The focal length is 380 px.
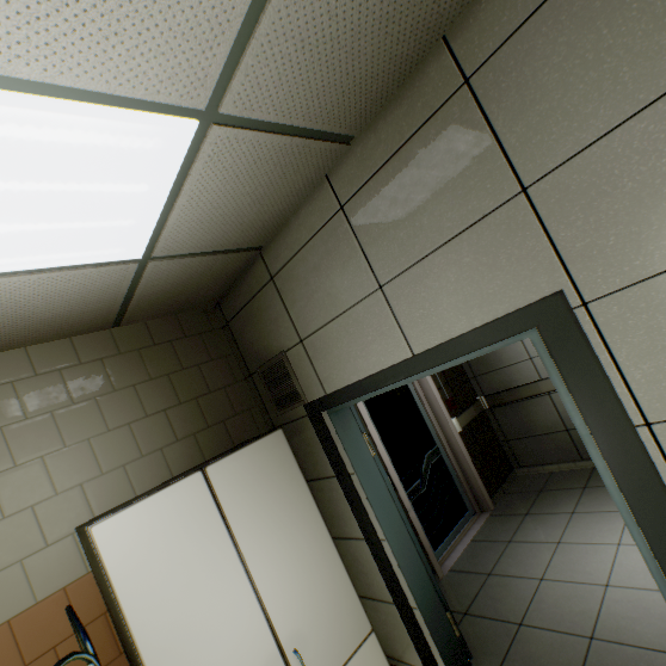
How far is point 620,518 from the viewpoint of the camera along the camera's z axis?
11.1 ft

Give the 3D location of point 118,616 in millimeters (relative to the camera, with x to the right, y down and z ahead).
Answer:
(-1077, 1429, 1886)

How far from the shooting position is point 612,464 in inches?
57.1

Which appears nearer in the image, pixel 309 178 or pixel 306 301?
pixel 309 178

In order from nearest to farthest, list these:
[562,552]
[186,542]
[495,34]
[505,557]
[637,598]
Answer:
[495,34] < [186,542] < [637,598] < [562,552] < [505,557]

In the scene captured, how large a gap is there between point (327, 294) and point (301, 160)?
760 mm

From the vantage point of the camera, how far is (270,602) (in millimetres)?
2178

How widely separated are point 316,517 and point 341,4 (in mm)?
2636

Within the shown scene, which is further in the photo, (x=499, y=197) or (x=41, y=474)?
(x=41, y=474)

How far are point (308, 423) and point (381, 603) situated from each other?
4.71 ft

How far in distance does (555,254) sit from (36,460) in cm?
297

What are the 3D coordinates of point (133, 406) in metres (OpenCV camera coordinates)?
(-1.42, 0.53, 2.73)

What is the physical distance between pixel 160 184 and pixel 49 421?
178cm

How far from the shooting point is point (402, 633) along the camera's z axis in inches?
104

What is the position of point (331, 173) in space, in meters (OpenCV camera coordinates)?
(-0.01, -0.86, 2.11)

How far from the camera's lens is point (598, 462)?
4.93ft

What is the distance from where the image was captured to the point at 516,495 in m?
4.63

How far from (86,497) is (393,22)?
2.92 meters

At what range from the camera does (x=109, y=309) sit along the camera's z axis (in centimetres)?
251

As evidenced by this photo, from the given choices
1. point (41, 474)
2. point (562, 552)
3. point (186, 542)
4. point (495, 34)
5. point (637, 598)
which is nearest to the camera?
point (495, 34)

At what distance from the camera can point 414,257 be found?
6.13 ft

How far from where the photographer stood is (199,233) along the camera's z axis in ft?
6.97

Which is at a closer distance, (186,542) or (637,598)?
(186,542)
